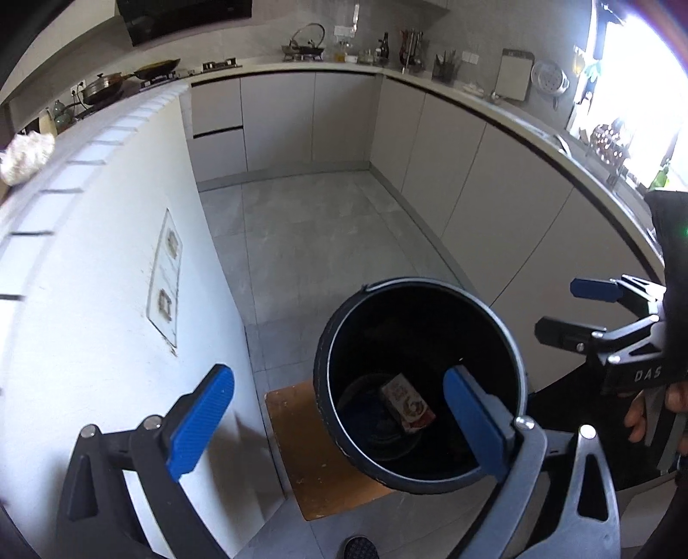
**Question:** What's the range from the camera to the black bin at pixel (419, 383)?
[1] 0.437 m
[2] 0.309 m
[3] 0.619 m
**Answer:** 1

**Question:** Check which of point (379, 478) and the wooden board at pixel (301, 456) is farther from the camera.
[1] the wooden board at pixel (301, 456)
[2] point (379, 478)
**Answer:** 1

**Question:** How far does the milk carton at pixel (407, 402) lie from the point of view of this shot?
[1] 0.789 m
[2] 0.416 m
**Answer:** 2

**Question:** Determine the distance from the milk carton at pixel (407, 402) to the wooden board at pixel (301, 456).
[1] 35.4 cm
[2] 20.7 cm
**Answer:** 2

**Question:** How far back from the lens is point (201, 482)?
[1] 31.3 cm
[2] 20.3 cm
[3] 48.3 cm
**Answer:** 2

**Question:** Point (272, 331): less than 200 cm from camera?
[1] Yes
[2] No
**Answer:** 1

